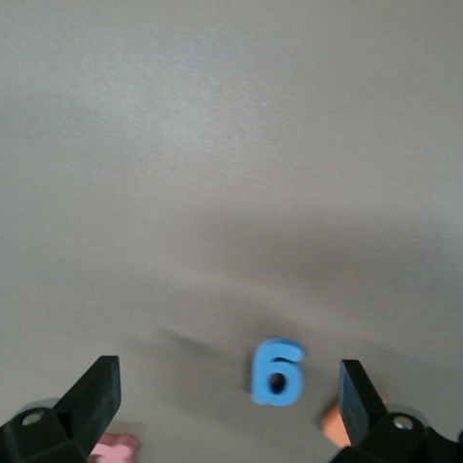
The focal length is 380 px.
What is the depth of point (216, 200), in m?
0.18
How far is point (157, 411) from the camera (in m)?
0.20
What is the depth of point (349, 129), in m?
0.17
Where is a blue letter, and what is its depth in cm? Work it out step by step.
Location: (277, 375)
Edges: (276, 405), (278, 338)
Size in pixels = √((278 − 276)² + (405 − 338)²) = 67 px
Actual size ≈ 3.4 cm
Distance from the camera = focal length × actual size ÷ size in pixels = 380 × 3.4 ÷ 67 = 19.3 cm
